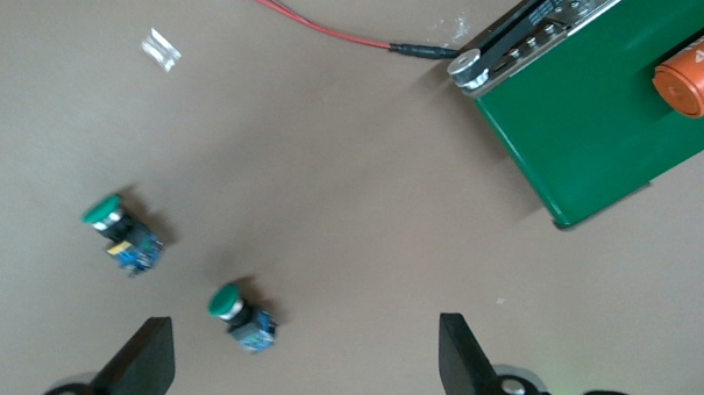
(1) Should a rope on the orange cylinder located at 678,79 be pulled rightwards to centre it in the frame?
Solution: no
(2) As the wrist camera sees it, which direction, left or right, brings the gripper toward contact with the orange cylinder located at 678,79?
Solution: right
